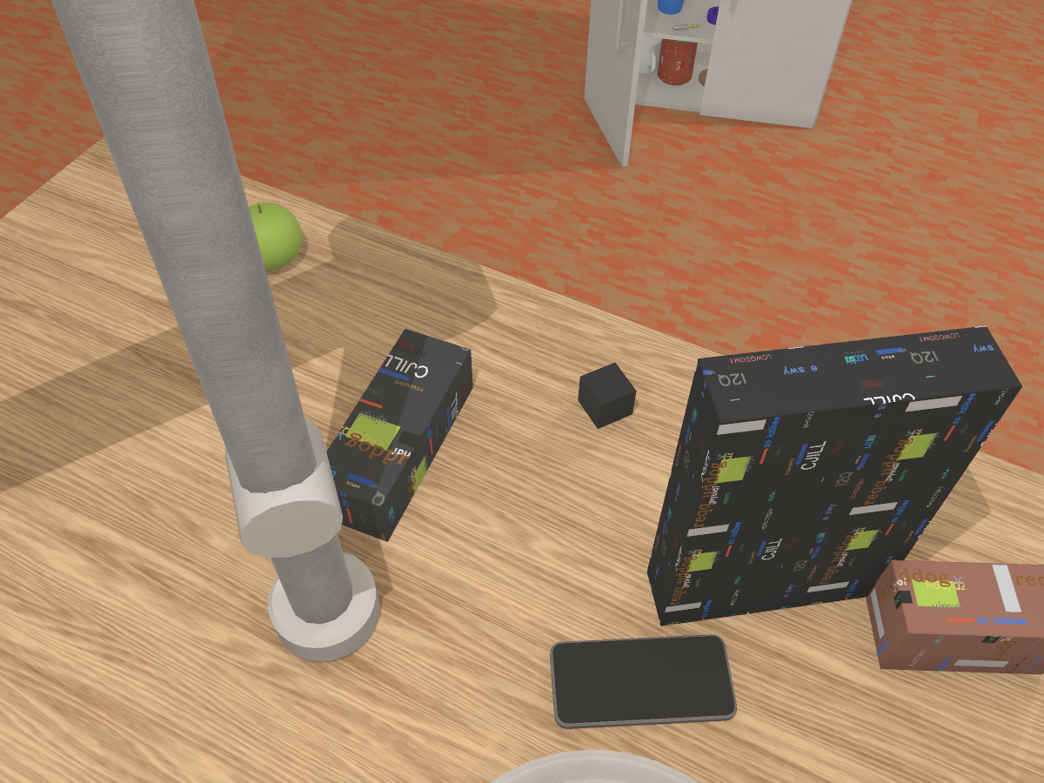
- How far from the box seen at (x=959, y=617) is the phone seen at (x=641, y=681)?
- 24.2 cm
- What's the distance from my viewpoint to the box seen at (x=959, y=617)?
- 71.7 cm
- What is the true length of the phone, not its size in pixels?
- 14.0 cm
